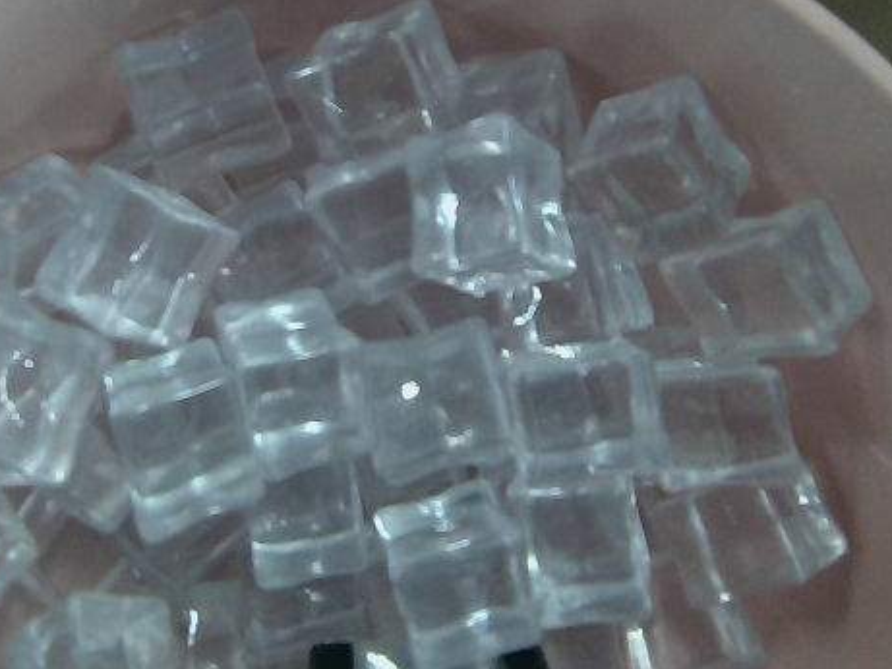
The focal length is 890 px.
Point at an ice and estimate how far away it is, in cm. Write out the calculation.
Pixel: (134, 267)
Opposite edges: (99, 329), (171, 194)
Apparent size = √((171 − 99)² + (329 − 194)²) = 153 px
True size ≈ 2.5 cm
Distance from the camera = focal length × true size ÷ apparent size = 890 × 2.5 ÷ 153 = 14.5 cm
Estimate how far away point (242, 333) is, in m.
0.15
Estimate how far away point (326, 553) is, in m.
0.15
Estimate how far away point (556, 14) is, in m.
0.15
